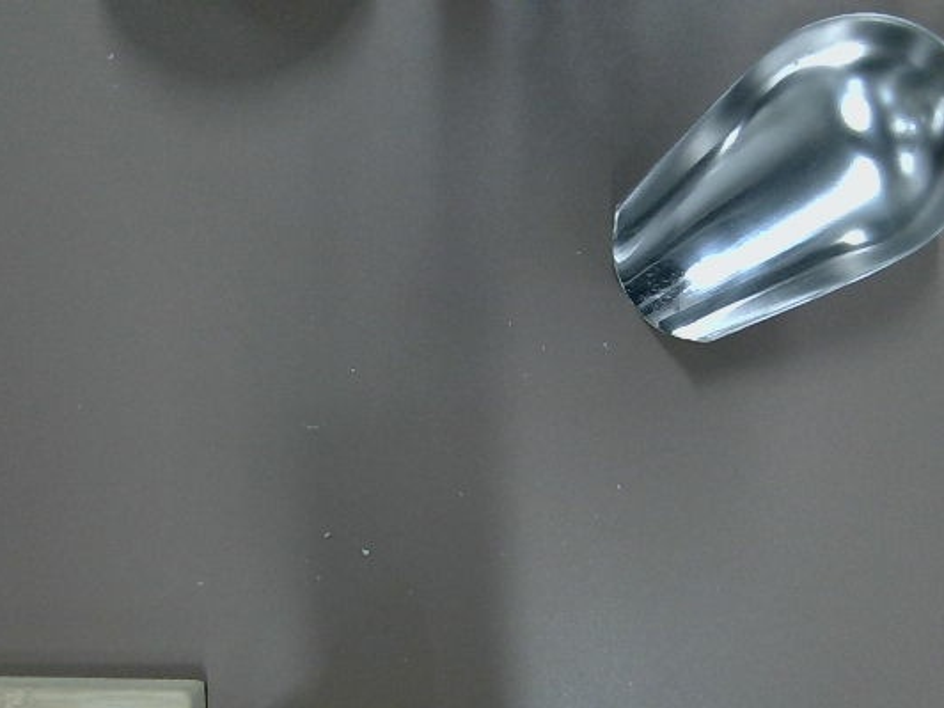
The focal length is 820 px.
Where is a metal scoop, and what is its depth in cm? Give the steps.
Pixel: (836, 158)
Endpoints: (759, 60), (935, 235)
Size in pixels = sqrt((935 - 759)^2 + (235 - 60)^2) = 248 px
True size: about 9.8 cm
Distance from the camera = focal length * true size / size in pixels = 820 * 9.8 / 248 = 32.4 cm
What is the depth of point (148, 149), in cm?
38.6
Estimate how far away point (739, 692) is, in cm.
36.0
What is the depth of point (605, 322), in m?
0.365
